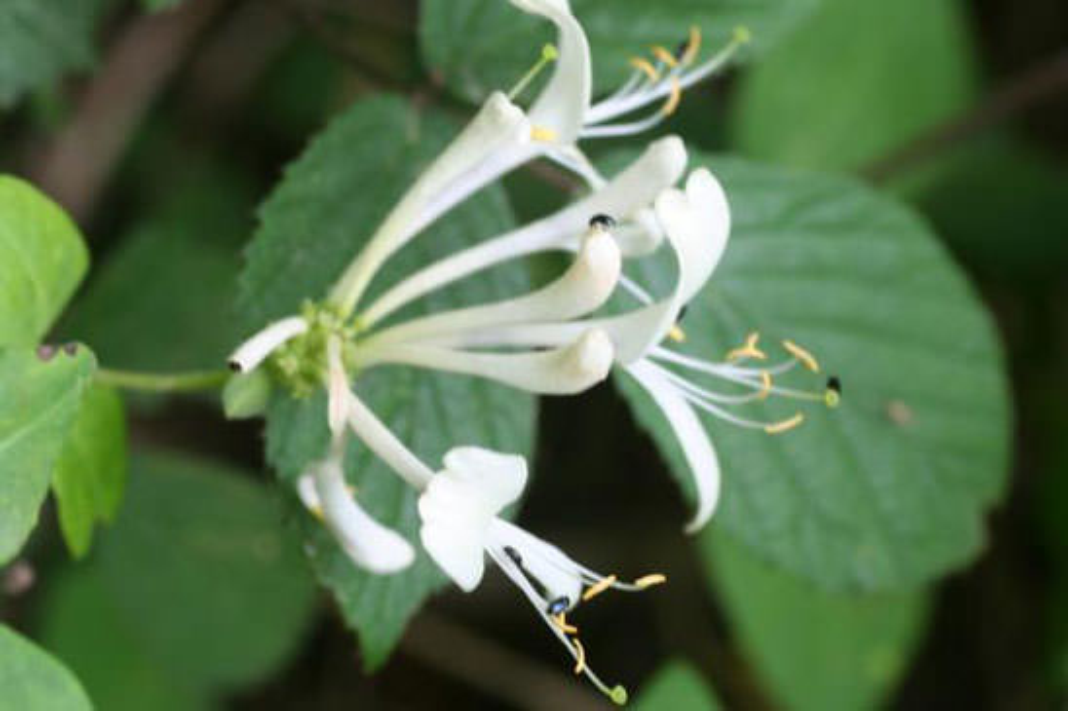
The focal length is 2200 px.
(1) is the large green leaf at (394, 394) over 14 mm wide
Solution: yes
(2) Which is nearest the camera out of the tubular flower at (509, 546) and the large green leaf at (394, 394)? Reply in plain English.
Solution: Checking the tubular flower at (509, 546) against the large green leaf at (394, 394), the one with less depth is the tubular flower.
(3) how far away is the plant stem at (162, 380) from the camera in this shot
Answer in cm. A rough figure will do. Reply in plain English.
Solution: The distance between the lens and the plant stem at (162, 380) is 18 cm.
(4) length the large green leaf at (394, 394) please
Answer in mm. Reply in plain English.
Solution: The span of the large green leaf at (394, 394) along its longest direction is 49 mm.
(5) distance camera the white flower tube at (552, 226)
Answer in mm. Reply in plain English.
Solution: From where the picture was taken, the white flower tube at (552, 226) is about 179 mm away.
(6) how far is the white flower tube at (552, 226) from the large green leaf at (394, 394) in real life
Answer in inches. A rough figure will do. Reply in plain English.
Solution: A straight line from the large green leaf at (394, 394) to the white flower tube at (552, 226) would be 1 in long.
